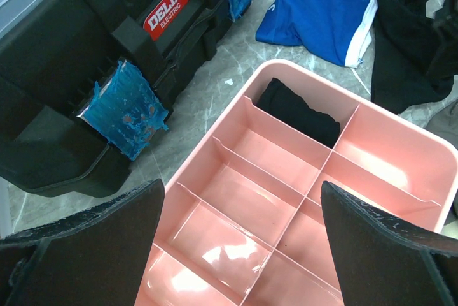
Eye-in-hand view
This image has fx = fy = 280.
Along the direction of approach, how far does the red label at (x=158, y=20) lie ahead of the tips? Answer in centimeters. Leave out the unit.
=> 18.6
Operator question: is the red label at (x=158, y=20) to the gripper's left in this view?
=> Yep
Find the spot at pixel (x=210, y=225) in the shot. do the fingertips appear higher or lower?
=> Higher
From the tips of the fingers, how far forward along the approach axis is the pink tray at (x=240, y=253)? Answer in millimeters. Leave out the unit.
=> 32
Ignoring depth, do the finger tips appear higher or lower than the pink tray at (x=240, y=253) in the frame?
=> Higher
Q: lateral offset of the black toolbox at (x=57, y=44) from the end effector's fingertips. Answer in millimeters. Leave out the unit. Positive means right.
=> -133
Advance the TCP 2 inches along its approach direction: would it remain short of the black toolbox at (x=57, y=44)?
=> Yep
